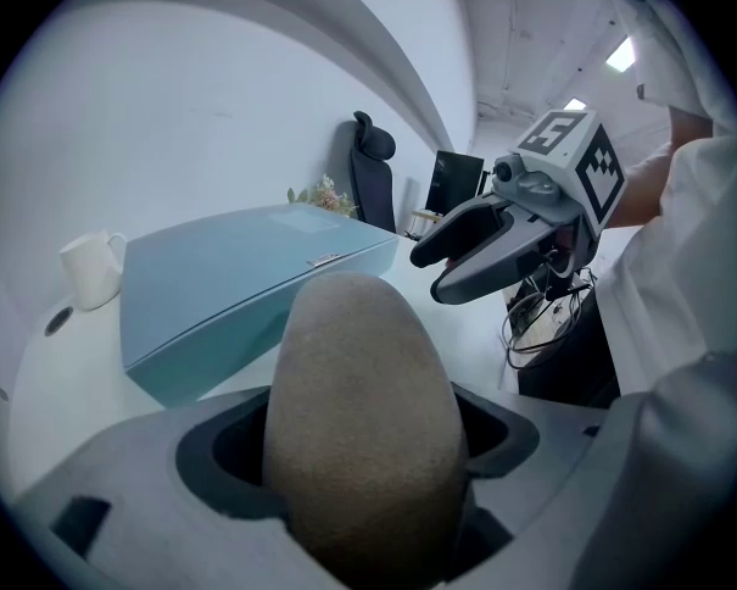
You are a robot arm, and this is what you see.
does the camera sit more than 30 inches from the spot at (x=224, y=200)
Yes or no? No.
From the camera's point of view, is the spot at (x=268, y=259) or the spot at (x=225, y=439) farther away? The spot at (x=268, y=259).
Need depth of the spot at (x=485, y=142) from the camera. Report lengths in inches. About 121.8 inches.
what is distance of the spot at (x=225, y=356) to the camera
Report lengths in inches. About 4.2 inches.
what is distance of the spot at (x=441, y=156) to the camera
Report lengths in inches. About 45.5 inches.
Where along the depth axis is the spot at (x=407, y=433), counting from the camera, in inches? About 1.9 inches.
